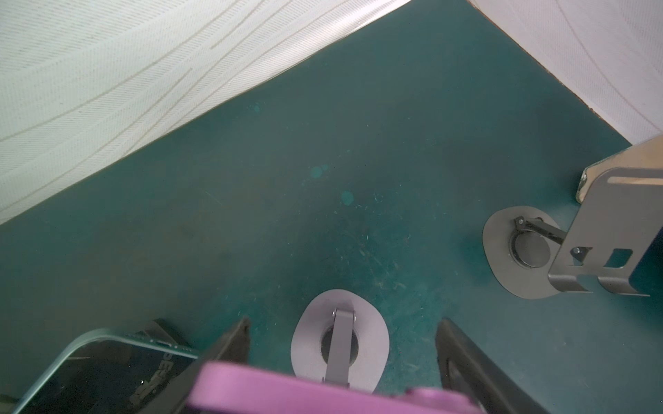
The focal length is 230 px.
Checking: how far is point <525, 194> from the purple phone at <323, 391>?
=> Roughly 0.281 metres.
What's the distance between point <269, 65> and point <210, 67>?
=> Roughly 0.068 metres.
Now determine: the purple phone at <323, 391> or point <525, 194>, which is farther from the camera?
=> Point <525, 194>.
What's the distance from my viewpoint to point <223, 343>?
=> Roughly 0.077 metres.
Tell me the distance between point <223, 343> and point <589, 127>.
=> Roughly 0.394 metres.
